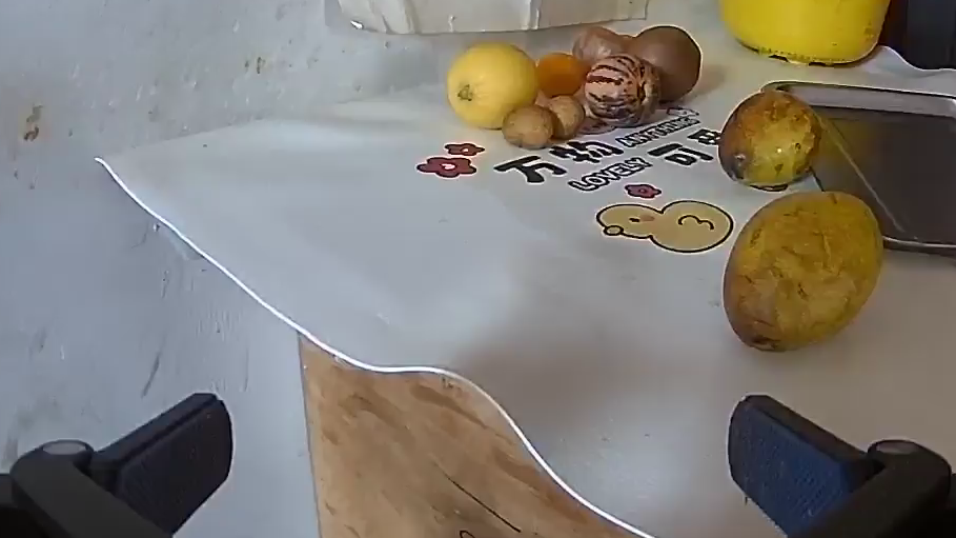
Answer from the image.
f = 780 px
Of the metal tray at (942, 168) and the yellow bowl at (826, 16), the one sitting further away is the yellow bowl.
The photo places the striped fruit at (621, 87) at a depth of 49 centimetres.
The estimated width of the yellow lemon at (492, 78) is 6 centimetres.
In this image, the depth of the yellow lemon at (492, 78) is roughly 47 centimetres.
